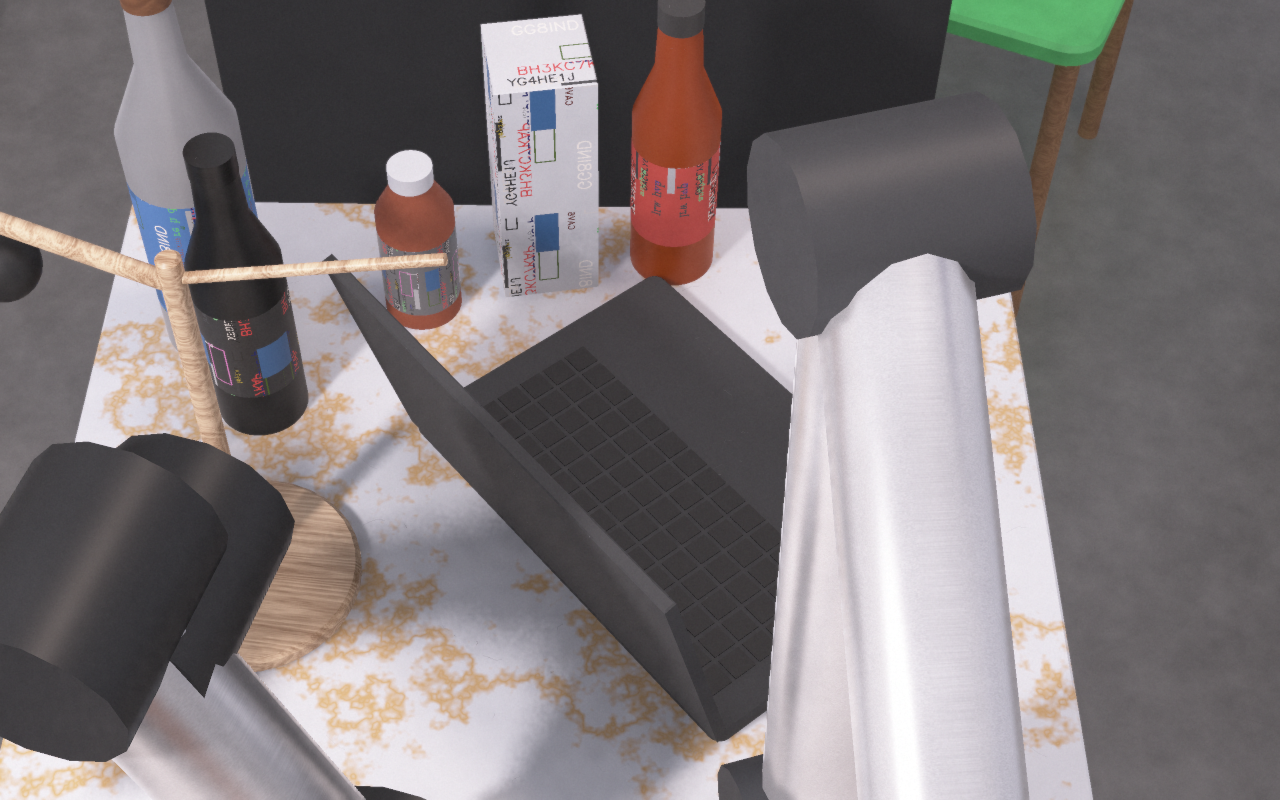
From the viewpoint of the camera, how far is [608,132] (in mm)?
1796

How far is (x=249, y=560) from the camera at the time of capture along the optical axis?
813 millimetres

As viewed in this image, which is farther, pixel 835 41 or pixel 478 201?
pixel 478 201

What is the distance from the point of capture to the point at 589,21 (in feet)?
5.552

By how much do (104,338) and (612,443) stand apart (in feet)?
1.202

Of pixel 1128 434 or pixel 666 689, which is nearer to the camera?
pixel 666 689

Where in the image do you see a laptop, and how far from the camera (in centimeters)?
(639, 467), 123.5 centimeters

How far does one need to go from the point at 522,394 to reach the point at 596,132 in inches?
7.14

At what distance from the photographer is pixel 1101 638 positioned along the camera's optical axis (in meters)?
2.175

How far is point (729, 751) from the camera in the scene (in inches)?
44.06

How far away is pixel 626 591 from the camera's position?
3.292 ft

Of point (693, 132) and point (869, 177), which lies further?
point (693, 132)

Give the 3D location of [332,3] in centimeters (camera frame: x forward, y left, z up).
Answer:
(167.8, 27.2, 35.1)

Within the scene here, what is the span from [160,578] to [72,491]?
0.049m

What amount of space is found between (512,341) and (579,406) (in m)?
0.084

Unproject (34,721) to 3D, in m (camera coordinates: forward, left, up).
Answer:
(0.755, 0.241, -0.128)

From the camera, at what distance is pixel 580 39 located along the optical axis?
1230 mm

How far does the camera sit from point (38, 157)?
2.646m
